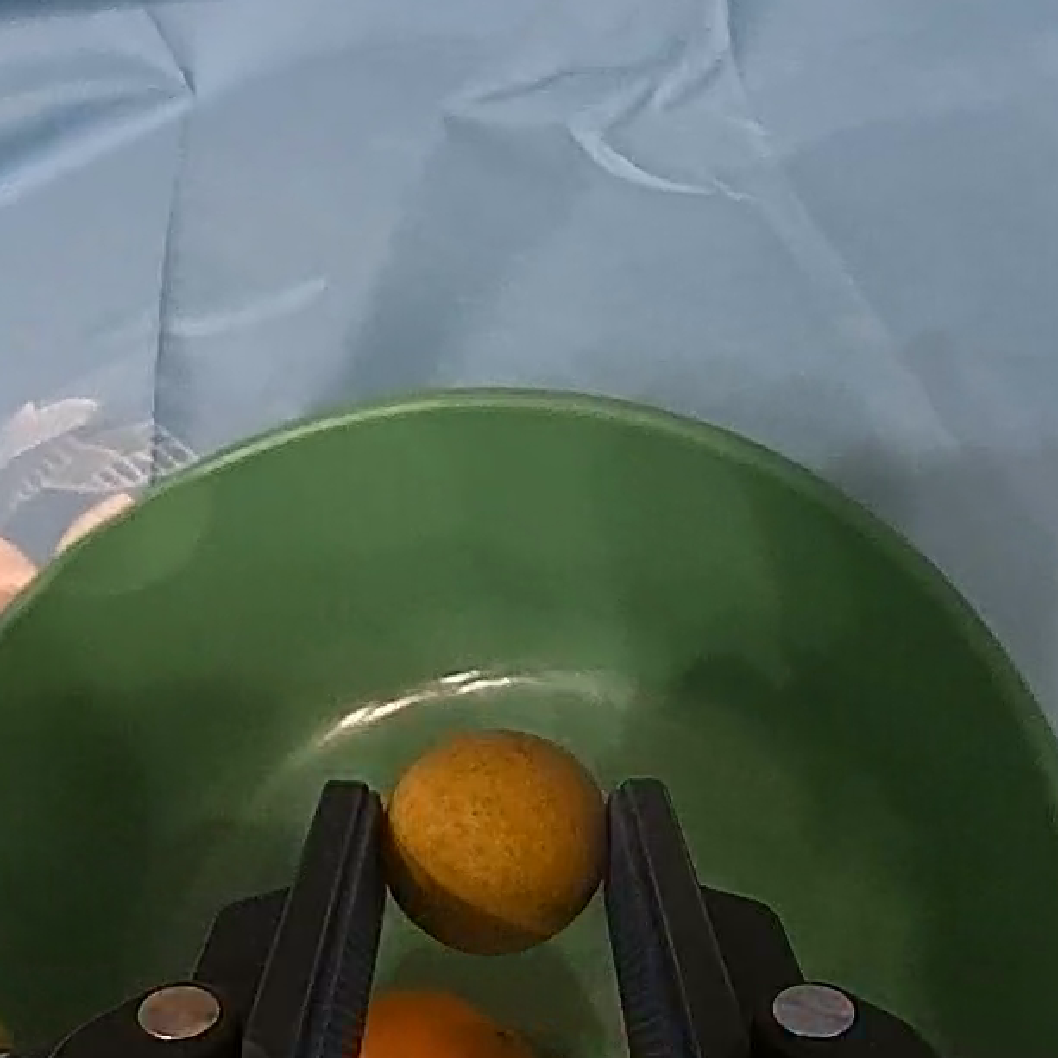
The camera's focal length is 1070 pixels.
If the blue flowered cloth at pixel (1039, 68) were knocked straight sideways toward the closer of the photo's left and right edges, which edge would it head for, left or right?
right
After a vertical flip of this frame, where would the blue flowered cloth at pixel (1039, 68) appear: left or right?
right
